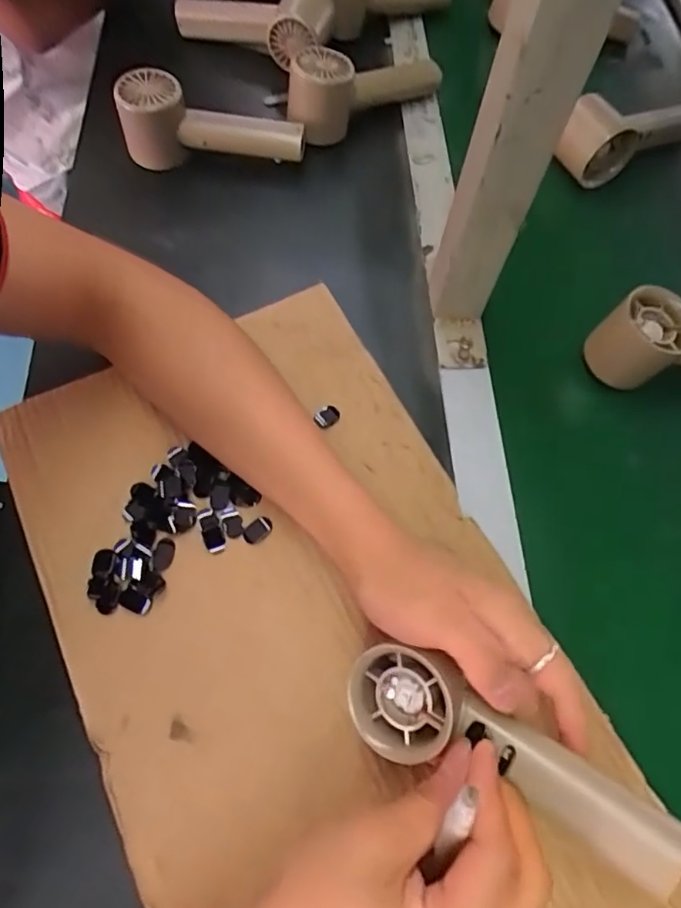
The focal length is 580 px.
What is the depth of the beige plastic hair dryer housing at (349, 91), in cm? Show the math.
Edge pixels: (288, 72), (437, 89)
Actual size ≈ 14.0 cm
Size in pixels = sqrt((437 - 288)^2 + (89 - 72)^2) = 150 px
Distance from the camera = focal length * actual size / size in pixels = 580 * 14.0 / 150 = 54.1 cm
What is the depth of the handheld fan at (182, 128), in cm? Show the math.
Edge pixels: (123, 137), (303, 125)
Actual size ≈ 16.3 cm
Size in pixels = sqrt((303 - 123)^2 + (137 - 125)^2) = 180 px
Distance from the camera = focal length * actual size / size in pixels = 580 * 16.3 / 180 = 52.5 cm
